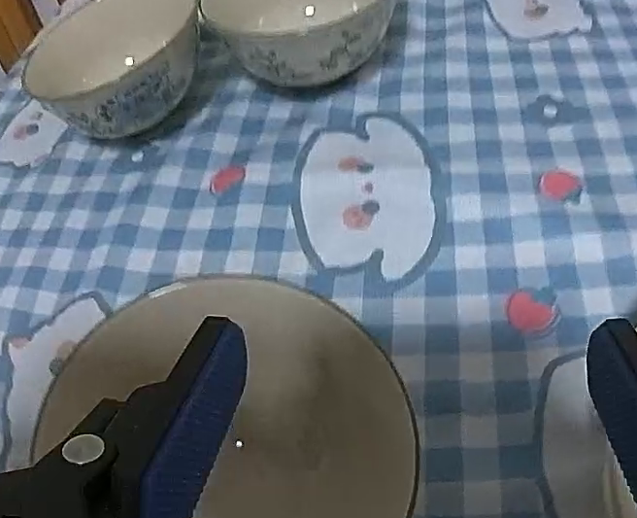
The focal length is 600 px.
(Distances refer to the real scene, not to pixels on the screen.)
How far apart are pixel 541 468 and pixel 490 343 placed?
6.2 cm

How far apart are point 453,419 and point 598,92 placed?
0.23 m

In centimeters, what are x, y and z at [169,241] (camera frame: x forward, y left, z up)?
(32.6, 8.3, 0.8)

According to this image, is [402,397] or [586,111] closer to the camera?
[402,397]

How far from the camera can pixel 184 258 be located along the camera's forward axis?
31.9 centimetres

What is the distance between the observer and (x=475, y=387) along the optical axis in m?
0.25

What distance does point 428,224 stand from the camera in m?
0.30

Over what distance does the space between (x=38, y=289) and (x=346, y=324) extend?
0.22 metres

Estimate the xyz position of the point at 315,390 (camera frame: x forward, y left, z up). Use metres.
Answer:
(0.196, 0.002, -0.043)

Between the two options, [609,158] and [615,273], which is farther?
[609,158]

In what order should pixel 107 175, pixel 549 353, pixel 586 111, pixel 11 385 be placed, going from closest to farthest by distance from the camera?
pixel 549 353 → pixel 11 385 → pixel 586 111 → pixel 107 175

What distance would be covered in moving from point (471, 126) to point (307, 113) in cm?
10.4

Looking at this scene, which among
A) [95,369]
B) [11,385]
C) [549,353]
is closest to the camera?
[95,369]

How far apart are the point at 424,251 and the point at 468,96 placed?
0.391 ft

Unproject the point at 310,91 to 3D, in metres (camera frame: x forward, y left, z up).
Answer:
(0.381, 0.007, 0.108)

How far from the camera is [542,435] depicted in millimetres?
226

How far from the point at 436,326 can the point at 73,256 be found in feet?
0.69

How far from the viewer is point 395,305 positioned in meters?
0.28

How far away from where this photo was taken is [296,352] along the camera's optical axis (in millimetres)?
201

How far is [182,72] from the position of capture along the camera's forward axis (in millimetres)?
343

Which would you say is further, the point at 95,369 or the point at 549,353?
the point at 549,353

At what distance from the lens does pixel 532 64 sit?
0.36 m

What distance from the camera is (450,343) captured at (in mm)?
260
